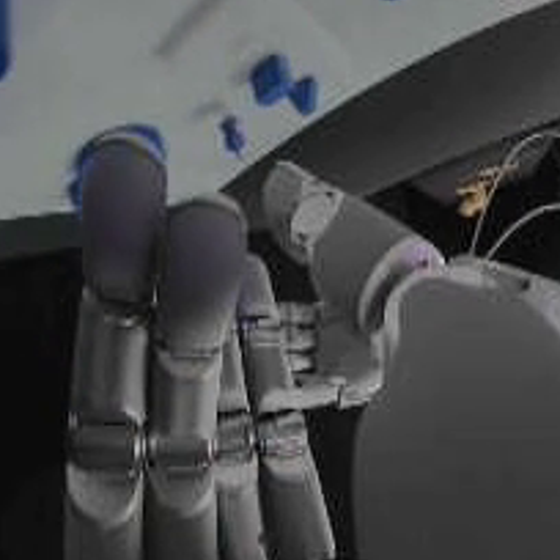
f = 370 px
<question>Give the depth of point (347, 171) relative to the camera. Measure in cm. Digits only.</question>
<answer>53.2</answer>
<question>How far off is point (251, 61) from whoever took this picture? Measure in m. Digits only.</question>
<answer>0.210</answer>
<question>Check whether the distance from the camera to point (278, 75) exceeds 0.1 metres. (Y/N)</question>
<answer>Y.</answer>
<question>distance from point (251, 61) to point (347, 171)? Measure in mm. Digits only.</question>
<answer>343</answer>
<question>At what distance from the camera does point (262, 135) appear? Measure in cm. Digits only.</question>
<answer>31.7</answer>
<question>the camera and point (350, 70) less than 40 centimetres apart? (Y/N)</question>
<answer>Y.</answer>
